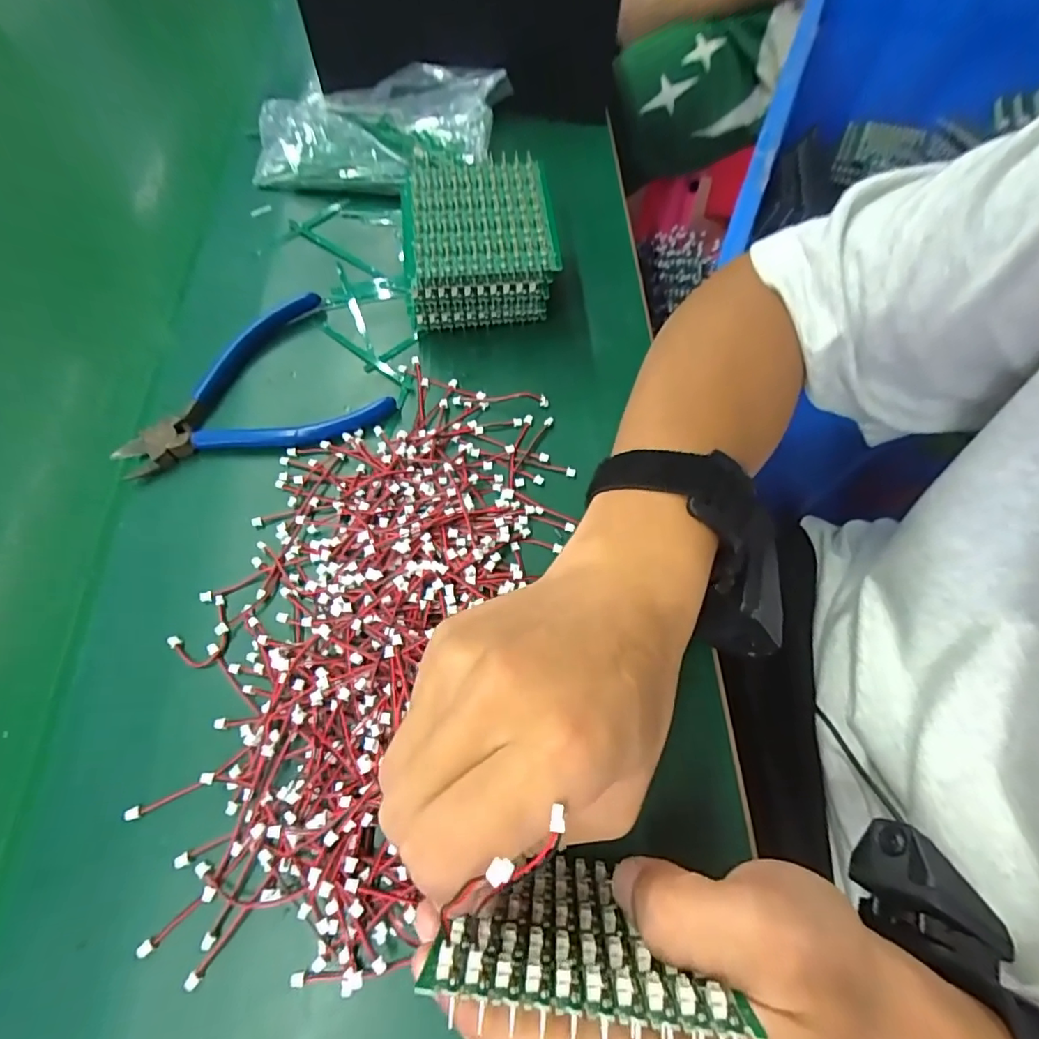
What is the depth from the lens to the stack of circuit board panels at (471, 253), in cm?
32.9
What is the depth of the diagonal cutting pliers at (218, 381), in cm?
30.7
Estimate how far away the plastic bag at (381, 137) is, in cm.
40.4
